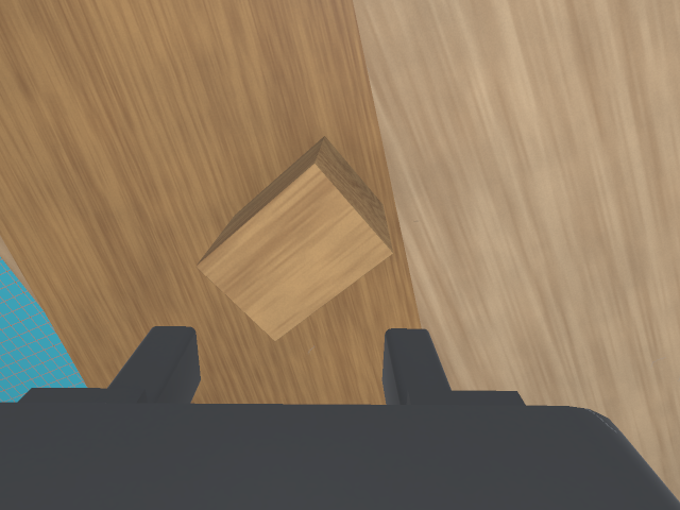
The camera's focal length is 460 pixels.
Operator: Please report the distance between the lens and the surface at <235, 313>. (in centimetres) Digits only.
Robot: 27.5
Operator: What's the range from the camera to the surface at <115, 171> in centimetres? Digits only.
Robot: 24.2
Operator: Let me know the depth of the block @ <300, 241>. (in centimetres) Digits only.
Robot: 18.1
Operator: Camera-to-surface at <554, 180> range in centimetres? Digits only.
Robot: 23.8
